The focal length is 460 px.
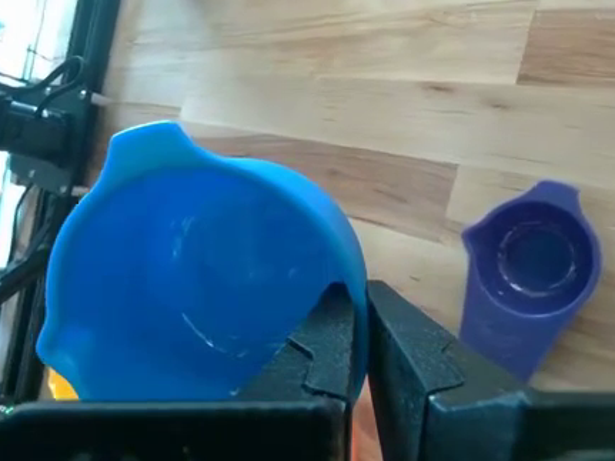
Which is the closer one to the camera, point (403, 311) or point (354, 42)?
point (403, 311)

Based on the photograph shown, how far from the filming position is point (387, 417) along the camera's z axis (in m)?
0.080

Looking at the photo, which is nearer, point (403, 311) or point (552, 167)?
point (403, 311)

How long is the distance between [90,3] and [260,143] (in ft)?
1.179

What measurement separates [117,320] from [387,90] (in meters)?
0.217

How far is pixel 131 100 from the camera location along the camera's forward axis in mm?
490

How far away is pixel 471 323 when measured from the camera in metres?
0.216

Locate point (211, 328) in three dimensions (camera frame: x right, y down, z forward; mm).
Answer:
(-28, 29, 135)

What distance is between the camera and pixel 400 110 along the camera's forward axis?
0.903ft

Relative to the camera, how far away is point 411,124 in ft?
0.883

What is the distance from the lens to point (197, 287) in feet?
0.440

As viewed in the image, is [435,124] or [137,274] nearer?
[137,274]

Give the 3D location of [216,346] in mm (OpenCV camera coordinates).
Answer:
(-26, 33, 135)

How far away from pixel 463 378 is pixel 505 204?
164mm

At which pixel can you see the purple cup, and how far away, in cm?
(534,270), 20.9 cm

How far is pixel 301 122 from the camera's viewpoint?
0.327 meters

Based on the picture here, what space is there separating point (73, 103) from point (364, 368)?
539 mm

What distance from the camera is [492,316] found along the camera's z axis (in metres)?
0.209
